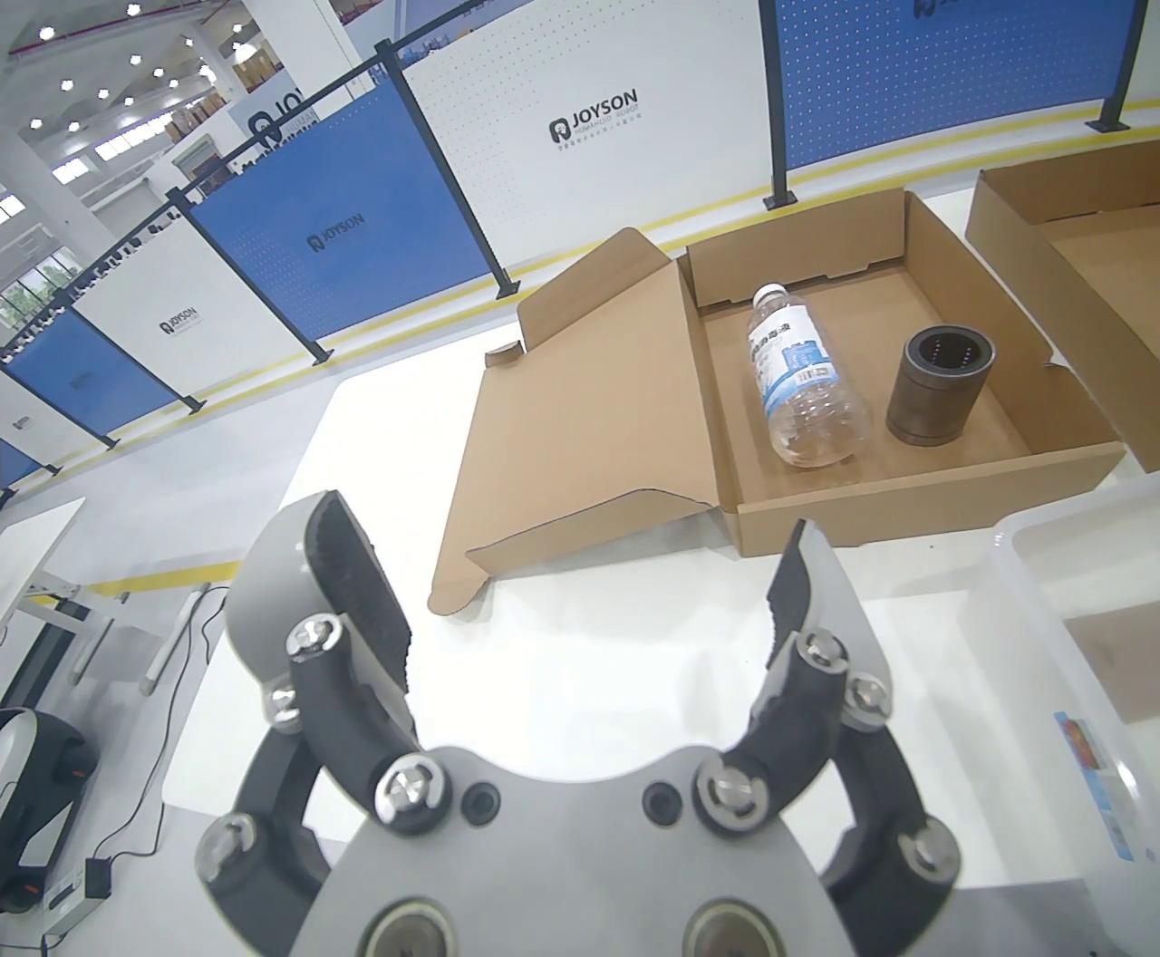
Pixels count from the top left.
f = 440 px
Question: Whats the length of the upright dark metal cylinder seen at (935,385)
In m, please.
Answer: 0.083 metres or so.

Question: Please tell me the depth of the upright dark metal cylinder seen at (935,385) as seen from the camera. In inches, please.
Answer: Its depth is about 10.5 inches.

